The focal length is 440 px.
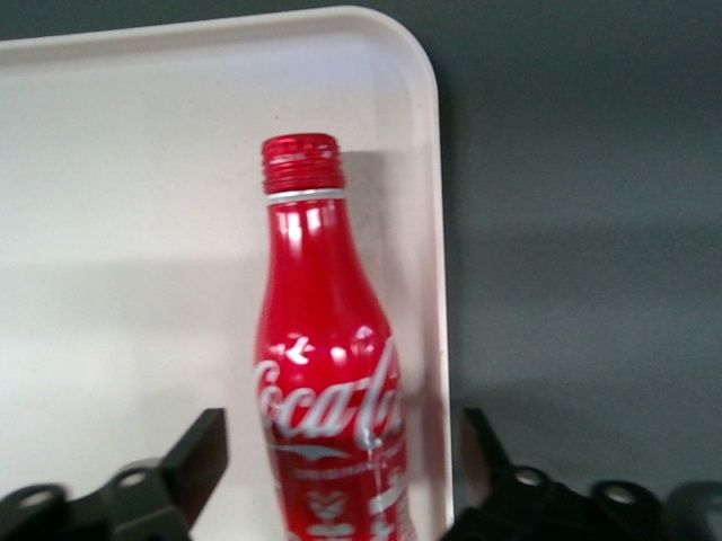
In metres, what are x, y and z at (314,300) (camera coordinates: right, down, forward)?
(-0.017, 0.009, 0.139)

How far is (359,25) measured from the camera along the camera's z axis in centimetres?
16.9

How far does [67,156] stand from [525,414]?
0.756ft

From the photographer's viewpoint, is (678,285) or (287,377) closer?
(287,377)

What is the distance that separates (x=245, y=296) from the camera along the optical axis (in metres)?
0.19

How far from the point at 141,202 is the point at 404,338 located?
0.13m

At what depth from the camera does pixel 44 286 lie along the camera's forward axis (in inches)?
7.79

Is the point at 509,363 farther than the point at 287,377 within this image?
Yes

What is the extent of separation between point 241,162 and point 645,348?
0.19m

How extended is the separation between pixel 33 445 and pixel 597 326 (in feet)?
0.88

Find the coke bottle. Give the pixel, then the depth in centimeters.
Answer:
[328, 371], 13.7 centimeters

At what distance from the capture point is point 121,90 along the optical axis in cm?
18.4

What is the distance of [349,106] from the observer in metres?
0.18

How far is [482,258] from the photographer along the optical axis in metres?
0.18

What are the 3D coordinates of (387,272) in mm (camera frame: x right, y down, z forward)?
(9, 1, 184)

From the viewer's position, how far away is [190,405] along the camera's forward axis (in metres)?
0.20

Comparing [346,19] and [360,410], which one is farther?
[346,19]

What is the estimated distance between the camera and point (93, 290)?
196mm
